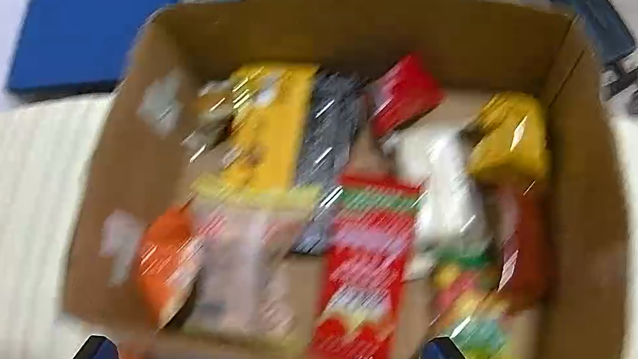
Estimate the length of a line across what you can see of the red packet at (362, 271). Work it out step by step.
Real span ≈ 5.4 cm
Edges: (326, 265), (402, 279)
Apparent span = √((402 - 326)² + (279 - 265)²) = 77 px
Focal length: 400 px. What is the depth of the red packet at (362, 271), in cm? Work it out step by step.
Depth = focal length · real span / apparent span = 400 · 5.4 / 77 = 28.1 cm
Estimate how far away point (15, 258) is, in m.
0.408
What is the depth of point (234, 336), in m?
0.280
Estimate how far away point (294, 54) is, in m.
0.312
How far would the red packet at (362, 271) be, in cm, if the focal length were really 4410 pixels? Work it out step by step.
Depth = focal length · real span / apparent span = 4410 · 5.4 / 77 = 309.3 cm
